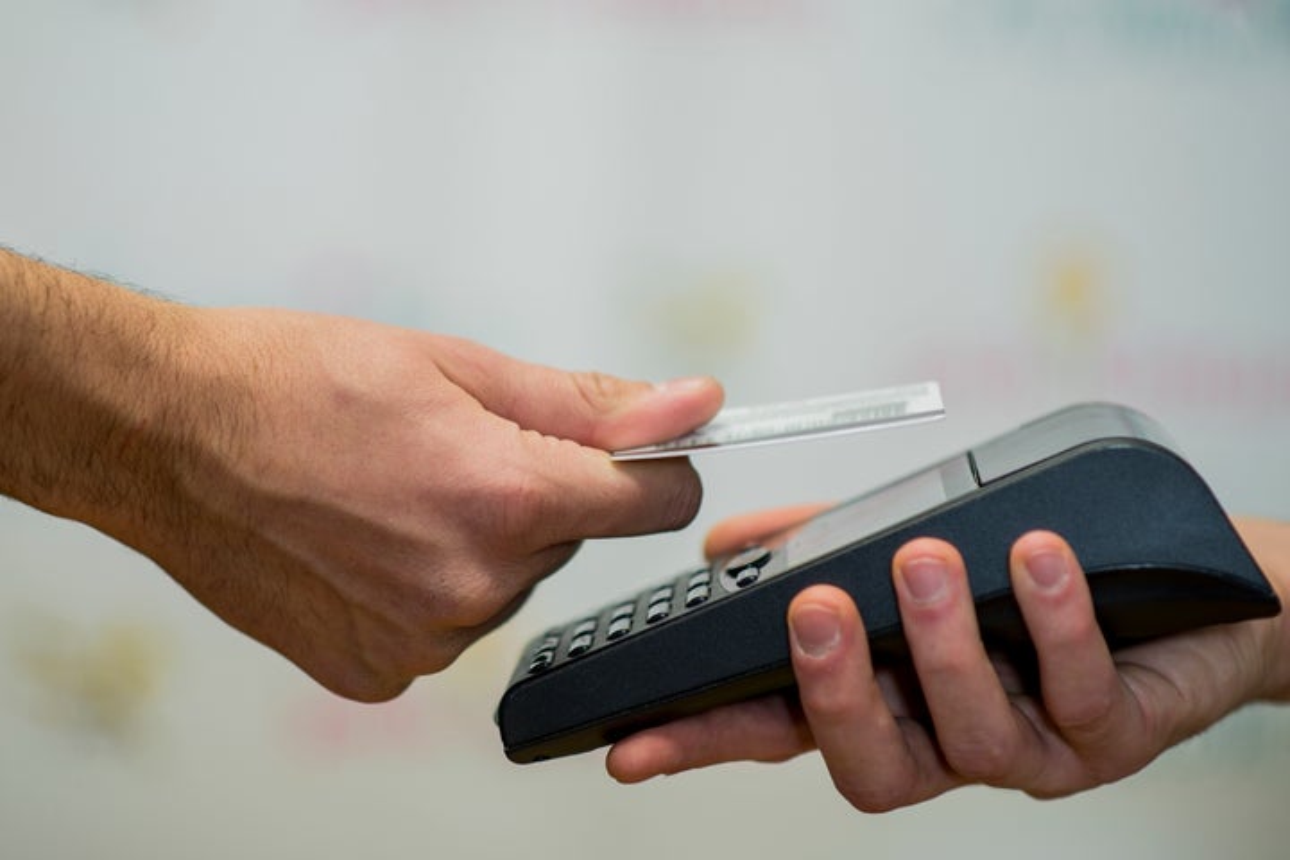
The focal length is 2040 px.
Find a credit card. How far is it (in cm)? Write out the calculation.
Location: (801, 421)
Opposite edges: (611, 454), (941, 400)
Apparent size = √((941 − 611)² + (454 − 400)²) = 334 px
Actual size ≈ 7.5 cm
Distance = focal length × actual size ÷ apparent size = 2040 × 7.5 ÷ 334 = 45.8 cm
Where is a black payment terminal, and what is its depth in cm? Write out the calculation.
Location: (857, 543)
Opposite edges: (507, 688), (1212, 495)
Apparent size = √((1212 − 507)² + (688 − 495)²) = 731 px
Actual size ≈ 15.5 cm
Distance = focal length × actual size ÷ apparent size = 2040 × 15.5 ÷ 731 = 43.3 cm
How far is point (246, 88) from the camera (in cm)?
65.7
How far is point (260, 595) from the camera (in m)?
0.49
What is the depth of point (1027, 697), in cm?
48.5
